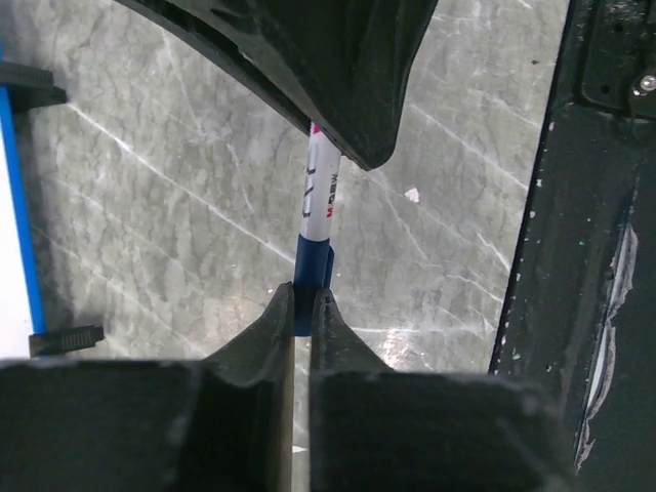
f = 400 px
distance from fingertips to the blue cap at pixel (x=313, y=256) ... 20 mm
